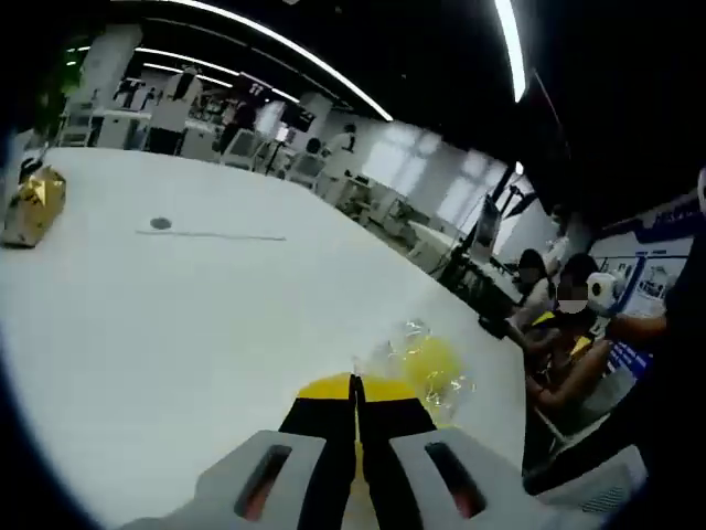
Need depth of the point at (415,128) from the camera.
Roughly 461.5cm.
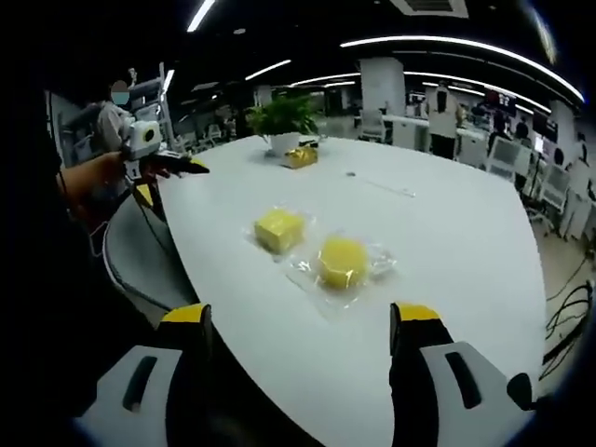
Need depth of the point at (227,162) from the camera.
Roughly 111.6cm.
